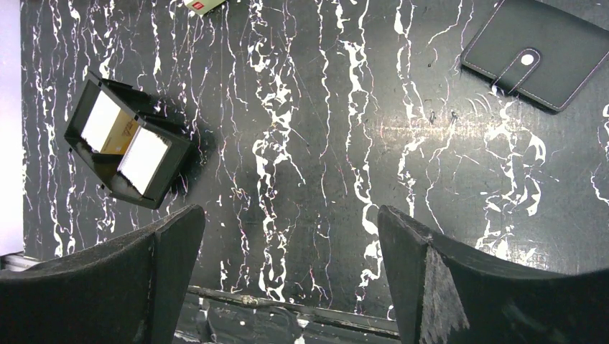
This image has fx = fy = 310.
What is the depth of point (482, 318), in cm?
6.4
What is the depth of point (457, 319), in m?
0.074
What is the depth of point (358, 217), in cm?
36.8
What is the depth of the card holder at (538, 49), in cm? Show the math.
Actual size ≈ 10.3 cm
Edges: (482, 27), (590, 77)
Size in the image = √((590 − 482)² + (77 − 27)²) = 119 px
Distance = focal length × actual size ÷ size in the image = 310 × 10.3 ÷ 119 = 26.8 cm
